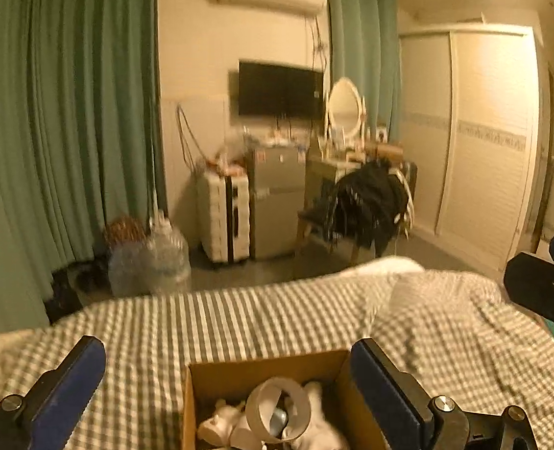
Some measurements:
1. how far is the bed at (141, 336) from point (90, 154) in real life
Answer in m. Reply in plain English.
Somewhere around 1.82 m.
2. Camera-to-bed at (141, 336) range? Answer in m. Reply in plain English.
Somewhere near 0.43 m.
3. Does the gap between the lens and point (342, 135) exceed 4 m? (yes/no)
No
4. distance from camera to point (309, 116)? Answer in m. Reply in plain English.
Looks like 2.30 m.
5. When you look at this photo, can you tell me which of the two, point (231, 130) or point (90, 154), is positioned farther away from the camera that took it? Reply in plain English.
Point (231, 130) is the farther one.
6. Give the depth of point (31, 220) relative to the camera. Answer in m. Reply in plain English.
It's 1.34 m away.
